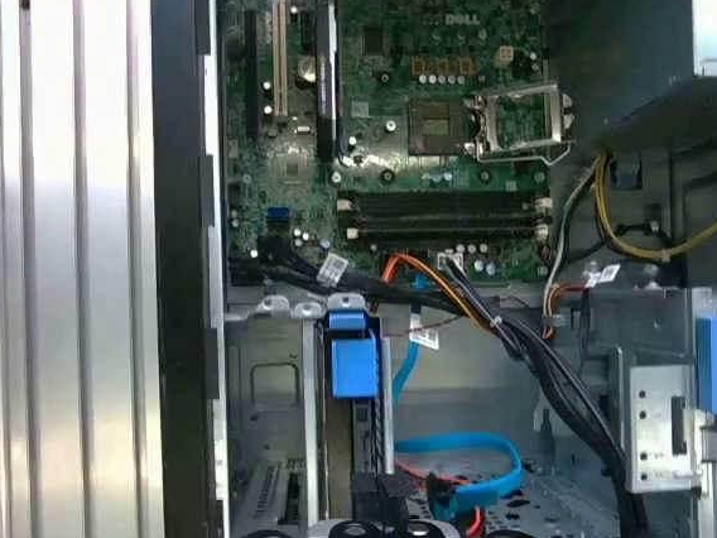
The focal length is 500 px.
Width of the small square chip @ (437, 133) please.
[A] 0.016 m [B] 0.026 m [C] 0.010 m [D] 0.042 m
[D]
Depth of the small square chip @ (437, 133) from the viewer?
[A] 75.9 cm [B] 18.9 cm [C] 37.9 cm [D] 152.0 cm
[C]
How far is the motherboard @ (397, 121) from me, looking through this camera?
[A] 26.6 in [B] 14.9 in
[B]
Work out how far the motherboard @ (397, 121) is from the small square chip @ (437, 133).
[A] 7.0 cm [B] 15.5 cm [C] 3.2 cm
[C]
